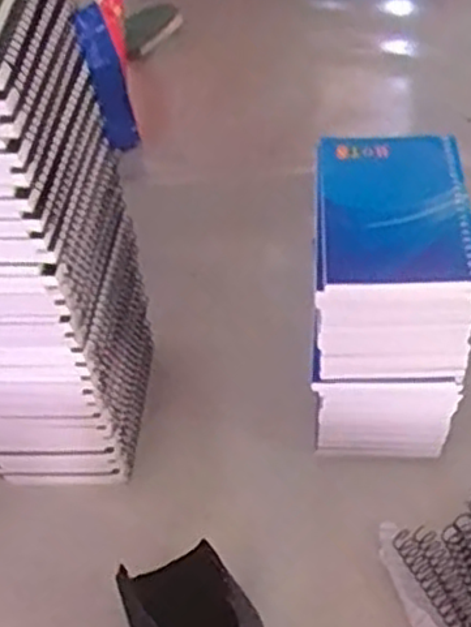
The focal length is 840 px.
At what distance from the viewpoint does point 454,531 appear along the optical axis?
19.10 inches

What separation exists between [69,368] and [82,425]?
1.96 inches

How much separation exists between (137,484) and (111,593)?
0.256ft

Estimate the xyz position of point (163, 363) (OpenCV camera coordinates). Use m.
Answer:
(-0.051, 0.037, 0.605)

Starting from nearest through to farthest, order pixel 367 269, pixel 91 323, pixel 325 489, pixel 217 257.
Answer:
pixel 367 269, pixel 91 323, pixel 325 489, pixel 217 257

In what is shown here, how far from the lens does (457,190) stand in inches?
18.27

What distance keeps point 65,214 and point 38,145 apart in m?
0.04

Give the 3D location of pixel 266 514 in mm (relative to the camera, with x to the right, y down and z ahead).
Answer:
(20, 126, 512)

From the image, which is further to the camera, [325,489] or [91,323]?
[325,489]

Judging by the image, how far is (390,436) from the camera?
513mm

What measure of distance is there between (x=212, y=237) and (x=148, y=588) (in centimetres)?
32.6

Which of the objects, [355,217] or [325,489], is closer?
[355,217]

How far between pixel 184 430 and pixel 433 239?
219 millimetres

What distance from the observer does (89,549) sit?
0.50 m

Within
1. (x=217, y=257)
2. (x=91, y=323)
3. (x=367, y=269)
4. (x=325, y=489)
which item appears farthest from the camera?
(x=217, y=257)

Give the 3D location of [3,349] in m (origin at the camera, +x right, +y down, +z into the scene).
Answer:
(-0.128, 0.021, 0.470)

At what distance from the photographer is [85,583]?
0.48m

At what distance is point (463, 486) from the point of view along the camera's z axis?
50.5 cm

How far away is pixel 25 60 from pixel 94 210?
0.11 meters

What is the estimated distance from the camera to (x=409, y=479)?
0.52 metres

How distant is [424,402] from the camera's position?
18.95 inches

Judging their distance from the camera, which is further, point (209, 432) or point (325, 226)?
point (209, 432)

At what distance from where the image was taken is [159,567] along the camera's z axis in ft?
1.59
